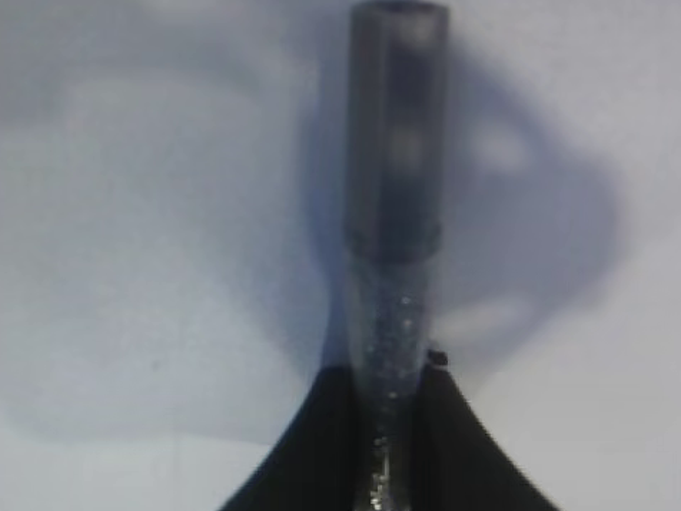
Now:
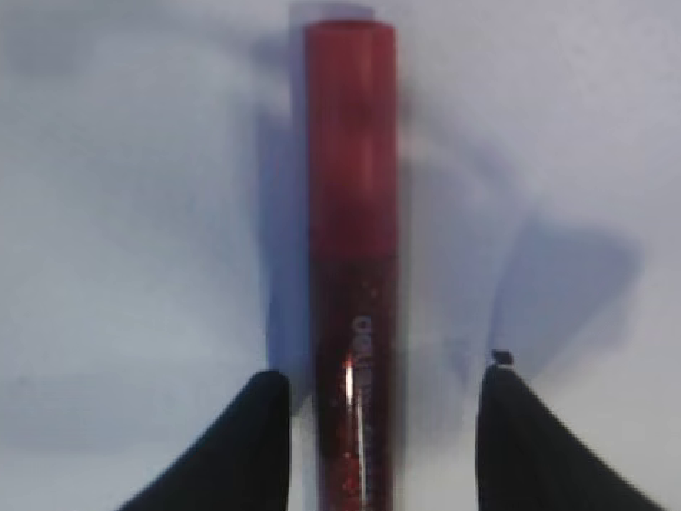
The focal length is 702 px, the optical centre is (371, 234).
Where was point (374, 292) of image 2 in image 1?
moved
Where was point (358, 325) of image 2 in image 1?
moved
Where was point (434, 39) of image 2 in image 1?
out of view
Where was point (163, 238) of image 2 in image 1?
out of view
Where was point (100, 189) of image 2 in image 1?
out of view
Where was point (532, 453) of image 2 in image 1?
on the gripper
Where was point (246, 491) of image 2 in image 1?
on the gripper
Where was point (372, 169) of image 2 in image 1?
moved
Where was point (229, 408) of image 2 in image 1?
on the gripper
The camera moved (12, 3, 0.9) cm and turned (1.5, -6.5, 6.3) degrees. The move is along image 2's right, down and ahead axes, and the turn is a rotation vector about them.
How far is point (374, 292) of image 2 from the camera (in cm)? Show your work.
Match in image 1: it moved, so can't triangulate
Depth ≈ 10.5 cm
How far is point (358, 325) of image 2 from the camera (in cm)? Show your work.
Match in image 1: it moved, so can't triangulate
Depth ≈ 10.8 cm
